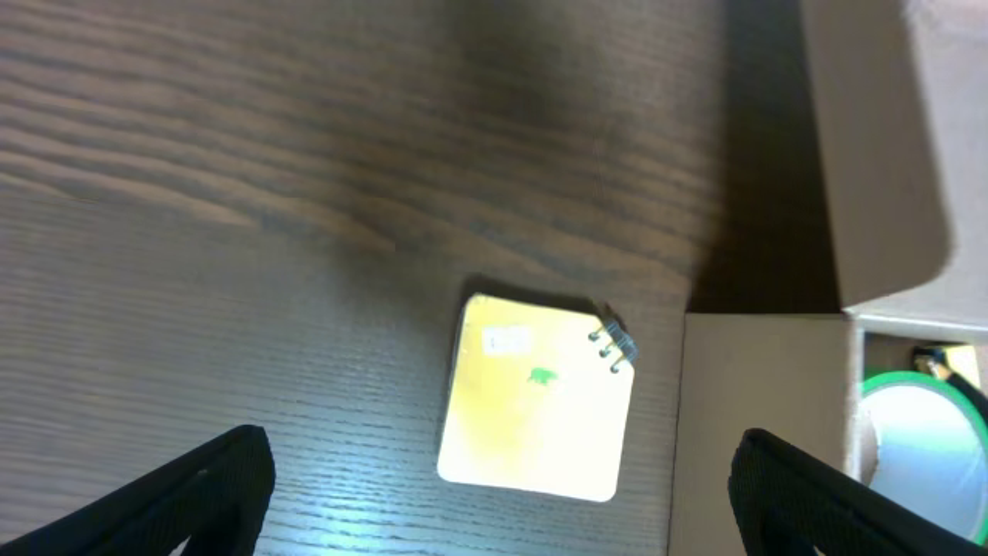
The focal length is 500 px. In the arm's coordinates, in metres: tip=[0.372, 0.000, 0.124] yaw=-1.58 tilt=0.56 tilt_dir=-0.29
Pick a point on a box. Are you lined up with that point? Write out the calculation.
Box: at (897, 51)
Where the gripper would land: (444, 377)
Gap right in the image ≈ 0.125 m
Gap up in the image ≈ 0.106 m
Image right, in the arm's axes = (cos(yaw), sin(yaw)) = (cos(-1.58), sin(-1.58)) = (-0.009, -1.000)
Image up, in the arm's axes = (-sin(yaw), cos(yaw)) = (1.000, -0.009)
Move = gap right × image right + gap up × image up = 0.125 × (-0.009, -1.000) + 0.106 × (1.000, -0.009) = (0.105, -0.126) m
Target = tip + move = (0.372, 0.000) + (0.105, -0.126) = (0.477, -0.126) m
Length of the move = √(0.105² + (-0.126)²) = 0.164 m
Lined up (within 0.02 m)? 0.164 ≥ 0.02, so no
